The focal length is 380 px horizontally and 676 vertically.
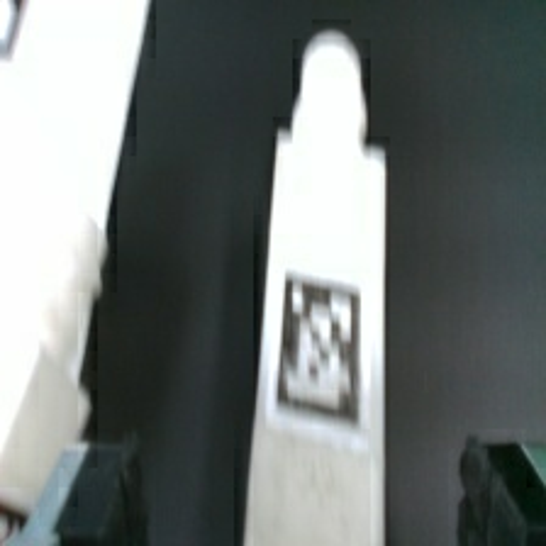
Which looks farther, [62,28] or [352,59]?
[62,28]

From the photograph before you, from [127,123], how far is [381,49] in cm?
10.0

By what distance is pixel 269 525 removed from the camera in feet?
0.281

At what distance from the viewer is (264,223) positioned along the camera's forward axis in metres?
0.136

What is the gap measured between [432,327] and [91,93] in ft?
0.435

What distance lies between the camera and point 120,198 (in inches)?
5.44

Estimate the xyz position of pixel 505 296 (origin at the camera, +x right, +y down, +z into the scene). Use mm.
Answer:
(78, 5, 131)

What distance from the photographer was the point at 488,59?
15.3 cm

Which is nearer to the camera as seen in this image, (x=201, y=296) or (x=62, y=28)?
(x=201, y=296)

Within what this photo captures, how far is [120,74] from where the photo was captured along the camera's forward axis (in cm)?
14.9

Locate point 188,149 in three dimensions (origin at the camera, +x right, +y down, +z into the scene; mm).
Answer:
(-33, -25, 143)

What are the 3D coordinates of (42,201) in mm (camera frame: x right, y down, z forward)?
(-66, -11, 109)

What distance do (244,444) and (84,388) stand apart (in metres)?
0.052

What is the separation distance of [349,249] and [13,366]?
8.4 centimetres

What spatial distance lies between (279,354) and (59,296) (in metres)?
0.062

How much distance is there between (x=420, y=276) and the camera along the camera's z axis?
5.21 inches

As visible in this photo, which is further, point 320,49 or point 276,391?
point 320,49

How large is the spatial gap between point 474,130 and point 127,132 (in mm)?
130

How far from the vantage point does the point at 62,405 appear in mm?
106

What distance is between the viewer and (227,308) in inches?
5.09

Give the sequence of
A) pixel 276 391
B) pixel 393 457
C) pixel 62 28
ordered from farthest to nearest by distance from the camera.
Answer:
pixel 62 28 > pixel 393 457 > pixel 276 391

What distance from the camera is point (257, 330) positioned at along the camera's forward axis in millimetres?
128

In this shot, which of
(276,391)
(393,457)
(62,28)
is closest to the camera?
(276,391)
